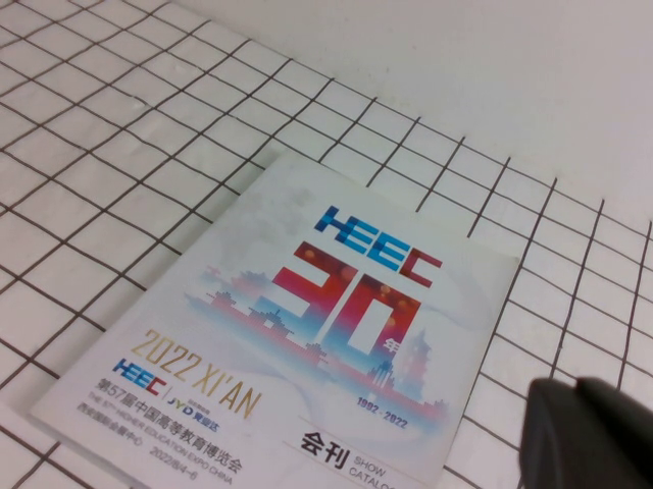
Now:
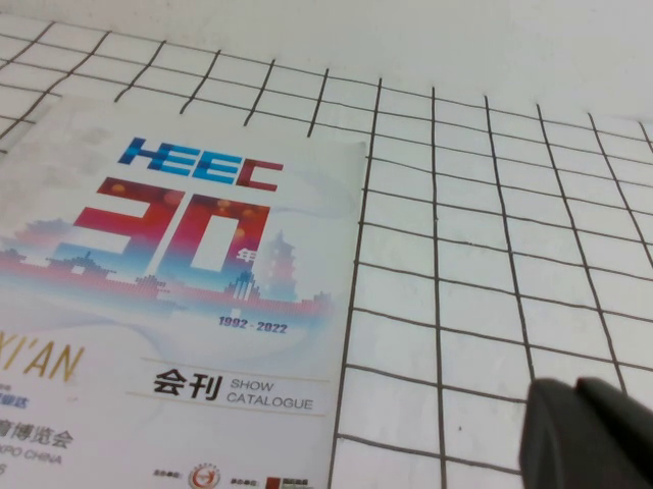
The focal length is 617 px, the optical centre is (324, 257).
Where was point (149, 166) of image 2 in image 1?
[336, 237]
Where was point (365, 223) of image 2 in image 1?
[496, 334]
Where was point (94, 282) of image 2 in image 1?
[277, 338]
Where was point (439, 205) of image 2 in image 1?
[568, 333]
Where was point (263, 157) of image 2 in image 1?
[428, 250]
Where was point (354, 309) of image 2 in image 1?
[464, 417]
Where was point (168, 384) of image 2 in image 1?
[311, 444]
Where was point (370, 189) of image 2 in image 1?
[510, 300]
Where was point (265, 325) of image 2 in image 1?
[391, 416]
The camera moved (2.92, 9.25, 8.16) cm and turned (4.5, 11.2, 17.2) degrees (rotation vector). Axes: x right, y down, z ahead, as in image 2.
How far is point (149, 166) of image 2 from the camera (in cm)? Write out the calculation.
Same point in image 1: (336, 237)
Lens distortion: small
Without the rotation = (336, 237) rotated by (-4.5, -11.2, -17.2) degrees = (217, 301)
Disparity in y = 301 - 166 = 135 px
Pixels from centre = 301 - 257 = 44 px
Depth = (focal length * move down - pixels from centre * move ahead) / disparity = (617 * 9.25 - 44 * 8.16) / 135 = (5707.25 - 359.04) / 135 = 5348.21 / 135 = 39.6 cm
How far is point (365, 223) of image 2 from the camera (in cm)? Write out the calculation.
Same point in image 1: (496, 334)
Lens distortion: small
Without the rotation = (496, 334) rotated by (-4.5, -11.2, -17.2) degrees = (395, 344)
Disparity in y = 344 - 223 = 121 px
Pixels from centre = 344 - 257 = 87 px
Depth = (focal length * move down - pixels from centre * move ahead) / disparity = (617 * 9.25 - 87 * 8.16) / 121 = (5707.25 - 709.92) / 121 = 4997.33 / 121 = 41.3 cm
